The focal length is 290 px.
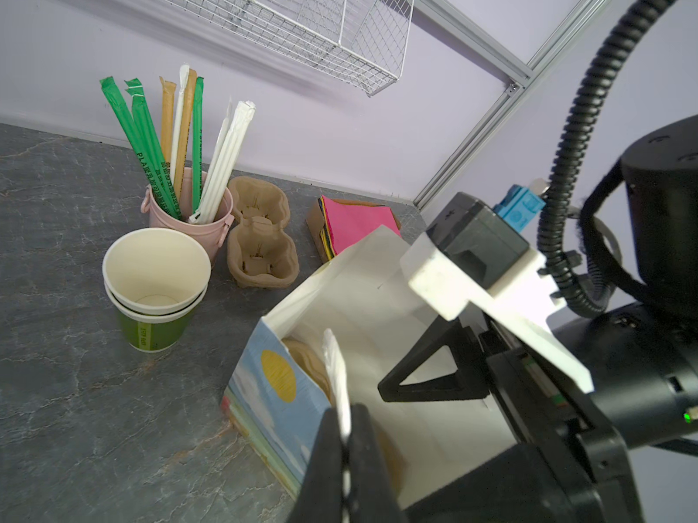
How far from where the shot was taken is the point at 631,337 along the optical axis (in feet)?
0.474

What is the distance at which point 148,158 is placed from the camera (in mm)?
318

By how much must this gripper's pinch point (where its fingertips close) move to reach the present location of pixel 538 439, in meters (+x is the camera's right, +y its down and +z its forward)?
(0.078, 0.015, 0.023)

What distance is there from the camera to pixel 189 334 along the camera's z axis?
374 mm

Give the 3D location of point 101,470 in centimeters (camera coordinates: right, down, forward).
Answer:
(-23.3, 18.4, 27.0)

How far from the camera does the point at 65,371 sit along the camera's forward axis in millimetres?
294

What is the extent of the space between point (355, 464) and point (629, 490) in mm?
118

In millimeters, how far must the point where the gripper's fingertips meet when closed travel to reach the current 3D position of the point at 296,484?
257

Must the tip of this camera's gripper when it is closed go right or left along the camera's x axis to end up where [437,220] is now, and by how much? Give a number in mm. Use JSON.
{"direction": "right", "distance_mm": 46}

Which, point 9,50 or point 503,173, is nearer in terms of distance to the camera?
point 9,50

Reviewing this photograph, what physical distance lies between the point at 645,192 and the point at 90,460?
44.3cm

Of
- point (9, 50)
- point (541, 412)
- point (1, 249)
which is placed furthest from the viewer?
point (9, 50)

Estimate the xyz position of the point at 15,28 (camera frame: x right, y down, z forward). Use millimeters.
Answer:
(-437, -285, 364)

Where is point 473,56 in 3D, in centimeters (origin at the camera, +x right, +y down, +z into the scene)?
(26.2, -40.9, 62.9)

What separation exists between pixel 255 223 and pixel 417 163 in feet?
1.757

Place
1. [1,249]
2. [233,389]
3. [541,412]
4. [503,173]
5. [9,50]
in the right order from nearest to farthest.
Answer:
[541,412], [233,389], [1,249], [9,50], [503,173]

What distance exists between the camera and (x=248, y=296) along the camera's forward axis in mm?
448

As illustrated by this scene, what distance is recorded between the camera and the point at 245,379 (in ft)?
0.855

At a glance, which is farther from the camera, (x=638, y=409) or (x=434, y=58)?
(x=434, y=58)

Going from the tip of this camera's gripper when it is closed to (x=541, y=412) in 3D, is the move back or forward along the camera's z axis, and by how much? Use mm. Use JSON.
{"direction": "forward", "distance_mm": 31}

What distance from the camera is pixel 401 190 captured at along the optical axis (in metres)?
0.892

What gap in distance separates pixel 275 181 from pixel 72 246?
36.1cm

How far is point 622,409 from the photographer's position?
13.4cm

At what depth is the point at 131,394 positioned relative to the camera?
311 mm

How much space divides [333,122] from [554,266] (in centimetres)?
59.0

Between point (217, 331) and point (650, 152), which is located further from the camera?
point (217, 331)

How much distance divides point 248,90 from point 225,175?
240mm
